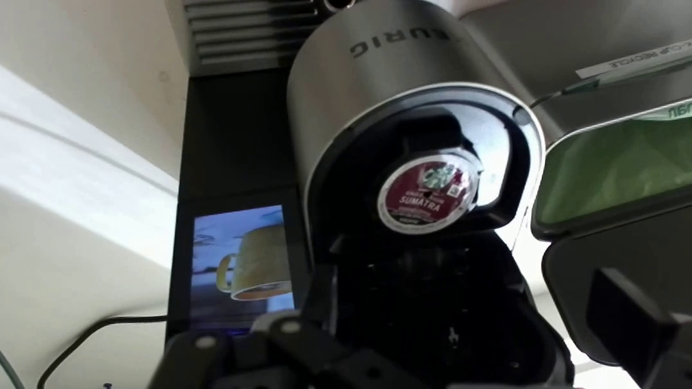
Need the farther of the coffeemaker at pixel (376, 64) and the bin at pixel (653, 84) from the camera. The bin
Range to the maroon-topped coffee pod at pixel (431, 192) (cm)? 22.6 cm
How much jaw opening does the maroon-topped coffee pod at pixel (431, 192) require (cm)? 5.1 cm
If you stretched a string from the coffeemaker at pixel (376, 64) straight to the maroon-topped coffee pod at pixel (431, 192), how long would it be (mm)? 64 mm
